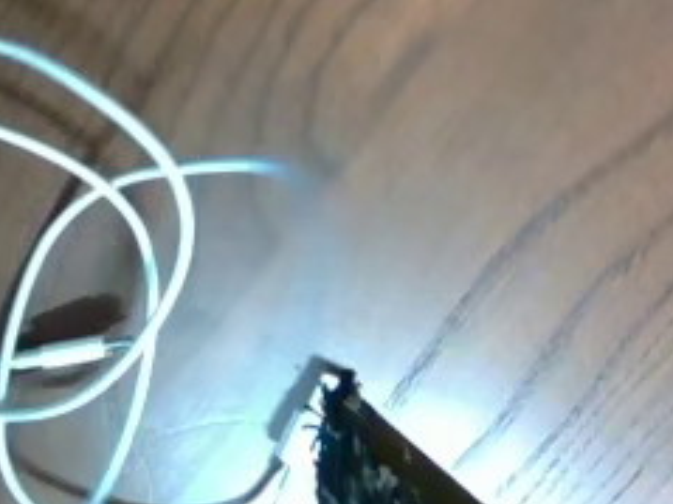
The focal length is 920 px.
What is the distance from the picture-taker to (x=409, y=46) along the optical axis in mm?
238

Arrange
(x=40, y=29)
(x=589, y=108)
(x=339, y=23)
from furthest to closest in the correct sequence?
1. (x=589, y=108)
2. (x=339, y=23)
3. (x=40, y=29)

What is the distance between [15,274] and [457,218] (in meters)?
0.12

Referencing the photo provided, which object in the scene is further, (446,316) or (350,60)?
(446,316)

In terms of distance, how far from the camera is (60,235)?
22.5 centimetres

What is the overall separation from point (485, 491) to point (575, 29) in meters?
0.13

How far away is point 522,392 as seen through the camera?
0.27 meters

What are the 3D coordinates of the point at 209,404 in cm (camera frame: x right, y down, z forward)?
(-3.4, 4.1, 24.8)

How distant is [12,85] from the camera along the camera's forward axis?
211 mm

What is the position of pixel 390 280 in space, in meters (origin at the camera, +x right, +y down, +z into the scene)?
(0.013, 0.007, 0.253)

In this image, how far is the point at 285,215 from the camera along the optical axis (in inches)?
9.47

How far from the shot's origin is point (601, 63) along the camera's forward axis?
0.25m

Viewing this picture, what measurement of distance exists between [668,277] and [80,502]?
0.17m

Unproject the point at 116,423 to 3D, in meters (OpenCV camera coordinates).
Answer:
(-0.058, 0.046, 0.242)

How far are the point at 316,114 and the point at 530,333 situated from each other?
0.278 ft

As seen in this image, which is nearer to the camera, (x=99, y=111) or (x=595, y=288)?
(x=99, y=111)

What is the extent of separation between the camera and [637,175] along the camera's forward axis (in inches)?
10.42

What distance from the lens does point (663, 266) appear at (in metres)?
0.27

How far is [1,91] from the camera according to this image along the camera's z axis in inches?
8.30

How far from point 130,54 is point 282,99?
0.132 ft

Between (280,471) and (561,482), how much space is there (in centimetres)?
7.9

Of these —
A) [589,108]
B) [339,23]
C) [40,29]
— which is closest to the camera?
[40,29]
